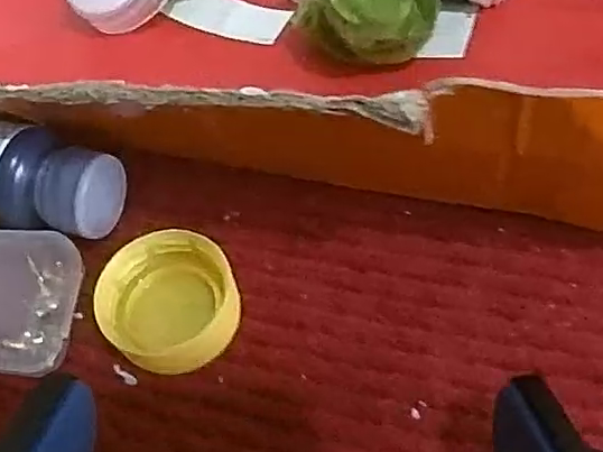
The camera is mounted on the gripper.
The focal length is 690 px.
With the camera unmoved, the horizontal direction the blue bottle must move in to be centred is right.
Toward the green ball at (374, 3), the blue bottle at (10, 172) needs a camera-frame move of 87mm to the right, 41mm up and 9mm forward.
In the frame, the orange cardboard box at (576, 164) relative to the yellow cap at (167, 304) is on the right.
